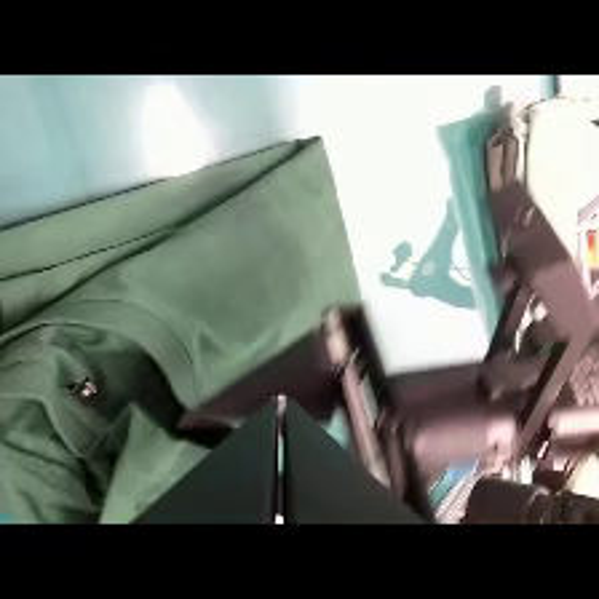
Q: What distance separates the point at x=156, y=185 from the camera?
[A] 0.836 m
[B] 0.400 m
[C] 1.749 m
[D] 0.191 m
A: [B]
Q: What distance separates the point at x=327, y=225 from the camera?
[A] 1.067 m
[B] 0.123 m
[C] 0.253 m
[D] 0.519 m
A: [D]
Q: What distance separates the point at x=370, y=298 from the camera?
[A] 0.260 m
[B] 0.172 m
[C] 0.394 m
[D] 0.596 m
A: [D]
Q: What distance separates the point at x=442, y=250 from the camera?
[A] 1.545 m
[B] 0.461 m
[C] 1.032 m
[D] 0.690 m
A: [D]
